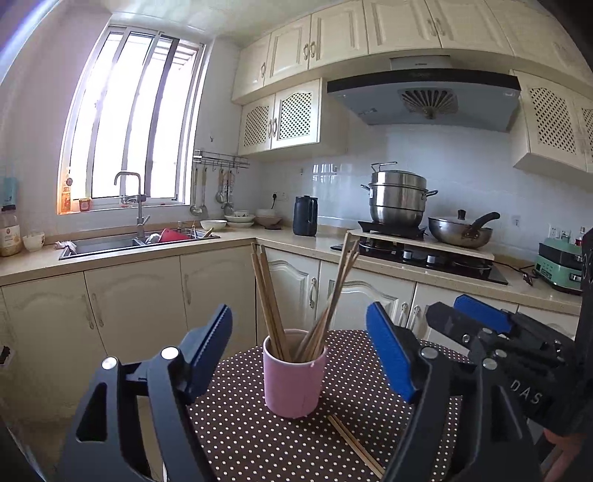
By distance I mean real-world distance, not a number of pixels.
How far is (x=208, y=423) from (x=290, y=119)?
58.84 inches

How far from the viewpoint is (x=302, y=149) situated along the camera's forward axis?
137.1 cm

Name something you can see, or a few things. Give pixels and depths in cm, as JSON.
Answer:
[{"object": "dark kettle", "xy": [305, 215], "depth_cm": 129.9}, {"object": "sink", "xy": [111, 242], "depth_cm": 94.7}, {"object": "pan", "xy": [461, 230], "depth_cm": 71.3}, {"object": "pink cup", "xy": [292, 374], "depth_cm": 23.9}, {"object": "steel steamer pot", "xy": [398, 200], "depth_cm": 91.9}]

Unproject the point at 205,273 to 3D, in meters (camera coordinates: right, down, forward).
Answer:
(-0.420, 0.114, 0.975)

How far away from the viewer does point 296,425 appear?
245 mm

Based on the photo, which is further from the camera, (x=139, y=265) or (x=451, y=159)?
(x=451, y=159)

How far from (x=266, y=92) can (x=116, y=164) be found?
111.8 centimetres

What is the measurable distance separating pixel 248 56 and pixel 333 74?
32.20 inches

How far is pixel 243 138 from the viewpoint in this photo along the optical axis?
157.6cm

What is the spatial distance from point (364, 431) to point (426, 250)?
0.777m

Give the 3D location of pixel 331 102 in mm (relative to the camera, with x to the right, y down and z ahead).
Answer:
(205, -897, 1191)

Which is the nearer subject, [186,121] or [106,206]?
[106,206]

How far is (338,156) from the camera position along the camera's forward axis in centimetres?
145.9

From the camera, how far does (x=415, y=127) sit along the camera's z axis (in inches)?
43.20

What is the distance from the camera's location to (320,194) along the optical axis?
1.605 m

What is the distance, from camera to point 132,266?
69.9 cm

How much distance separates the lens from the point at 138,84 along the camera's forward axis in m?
0.941

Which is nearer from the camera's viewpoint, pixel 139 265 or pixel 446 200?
pixel 139 265
